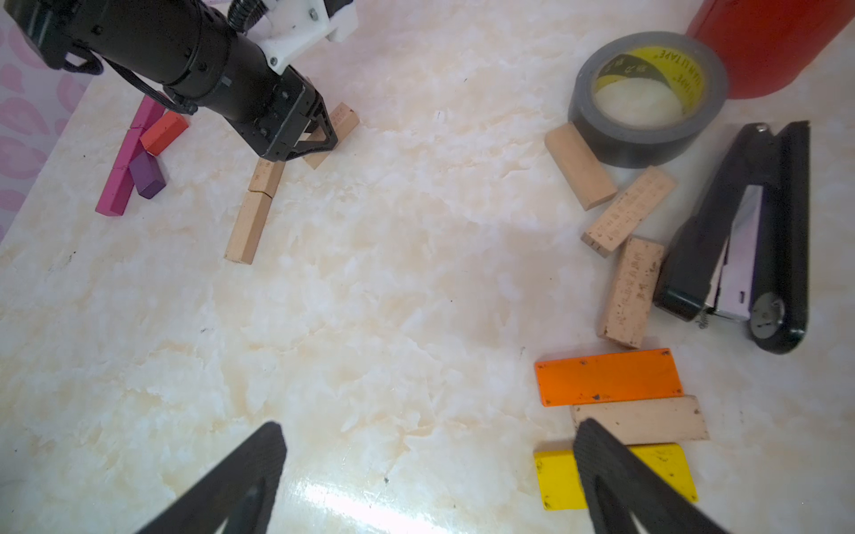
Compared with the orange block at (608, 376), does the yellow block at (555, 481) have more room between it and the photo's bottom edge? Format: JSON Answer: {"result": "no"}
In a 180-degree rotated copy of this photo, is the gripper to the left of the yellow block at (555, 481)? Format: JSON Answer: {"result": "no"}
